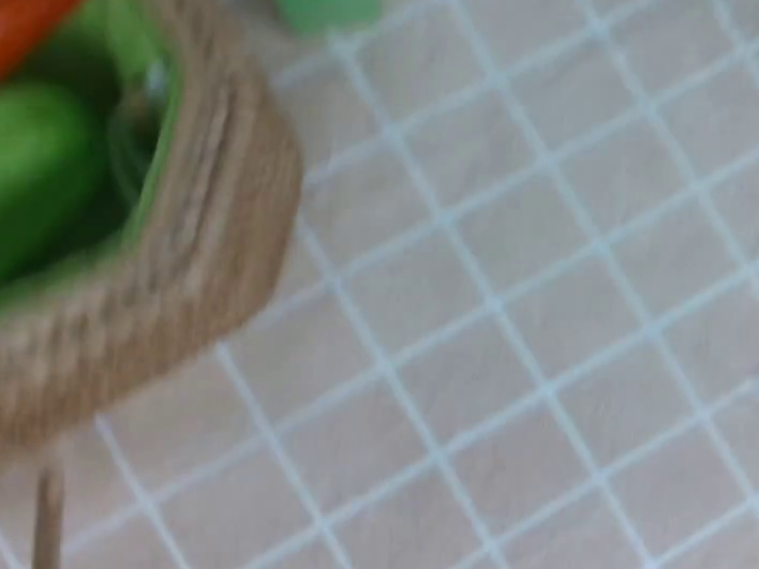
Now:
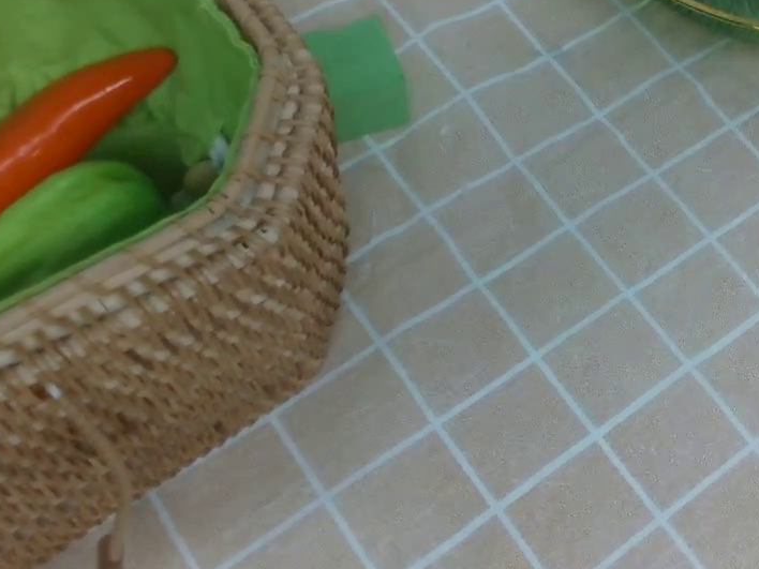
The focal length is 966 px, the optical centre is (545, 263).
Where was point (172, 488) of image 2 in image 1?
[116, 411]
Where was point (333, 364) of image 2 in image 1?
[284, 294]
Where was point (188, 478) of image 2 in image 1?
[134, 403]
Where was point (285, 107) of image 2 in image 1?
[212, 114]
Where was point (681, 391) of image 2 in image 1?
[638, 353]
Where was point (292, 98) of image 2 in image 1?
[220, 102]
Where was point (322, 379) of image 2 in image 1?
[271, 310]
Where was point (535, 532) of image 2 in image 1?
[472, 486]
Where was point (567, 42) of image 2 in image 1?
out of view
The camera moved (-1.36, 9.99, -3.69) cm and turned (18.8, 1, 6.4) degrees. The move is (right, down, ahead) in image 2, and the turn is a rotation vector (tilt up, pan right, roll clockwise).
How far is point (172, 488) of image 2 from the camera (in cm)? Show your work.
Same point in image 1: (116, 411)
Lens distortion: small
Without the rotation = (116, 411) rotated by (-18.8, -1, -6.4) degrees = (82, 826)
Parallax in y = 826 - 488 = 338 px
Pixels from centre = 826 - 263 = 563 px
Depth = (focal length * move down - pixels from centre * move ahead) / parallax = (966 * 9.99 - 563 * (-3.69)) / 338 = (9650.34 - (-2077.47)) / 338 = 11727.81 / 338 = 34.7 cm
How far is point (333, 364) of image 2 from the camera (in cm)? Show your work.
Same point in image 1: (284, 294)
Lens distortion: small
Without the rotation = (284, 294) rotated by (-18.8, -1, -6.4) degrees = (270, 661)
Parallax in y = 661 - 364 = 297 px
Pixels from centre = 661 - 263 = 398 px
Depth = (focal length * move down - pixels from centre * move ahead) / parallax = (966 * 9.99 - 398 * (-3.69)) / 297 = (9650.34 - (-1468.62)) / 297 = 11118.96 / 297 = 37.4 cm
